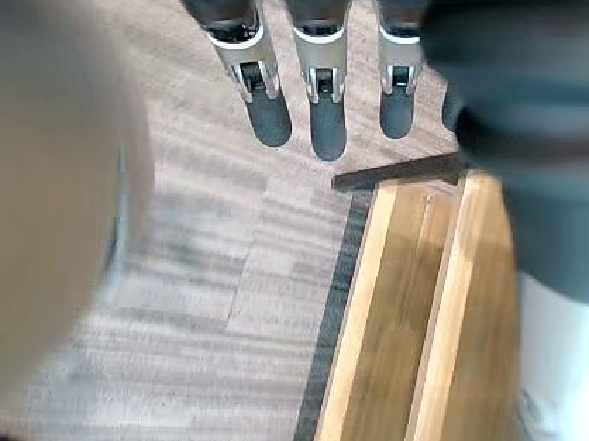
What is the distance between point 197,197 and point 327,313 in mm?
252

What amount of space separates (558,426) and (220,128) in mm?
554

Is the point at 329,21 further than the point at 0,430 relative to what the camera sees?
No

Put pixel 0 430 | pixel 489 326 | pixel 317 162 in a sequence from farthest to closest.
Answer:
pixel 317 162 → pixel 0 430 → pixel 489 326

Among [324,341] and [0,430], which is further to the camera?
[324,341]

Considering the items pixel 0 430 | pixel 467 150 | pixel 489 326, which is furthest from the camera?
pixel 0 430

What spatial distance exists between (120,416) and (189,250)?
0.20 m

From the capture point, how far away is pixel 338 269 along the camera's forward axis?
64.9cm

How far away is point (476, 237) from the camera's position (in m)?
0.39

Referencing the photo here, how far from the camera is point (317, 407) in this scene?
63.6cm

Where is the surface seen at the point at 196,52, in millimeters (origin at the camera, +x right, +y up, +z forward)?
(-124, 217, 566)

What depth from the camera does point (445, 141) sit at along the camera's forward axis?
2.394ft

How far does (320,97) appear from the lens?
15.2cm

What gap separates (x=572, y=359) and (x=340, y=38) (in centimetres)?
11.2

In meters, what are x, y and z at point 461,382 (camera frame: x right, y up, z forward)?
(0.152, -0.147, 0.376)

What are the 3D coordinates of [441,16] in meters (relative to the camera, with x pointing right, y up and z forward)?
(0.019, 0.027, 0.053)

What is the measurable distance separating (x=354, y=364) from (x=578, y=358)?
518 millimetres

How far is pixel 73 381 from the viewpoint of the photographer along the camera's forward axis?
1.715 feet

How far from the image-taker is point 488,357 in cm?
37.1

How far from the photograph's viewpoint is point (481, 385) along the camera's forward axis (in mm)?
369

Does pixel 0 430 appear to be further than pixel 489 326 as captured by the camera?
Yes

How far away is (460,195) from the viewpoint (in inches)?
15.91

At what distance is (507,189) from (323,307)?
0.60 m
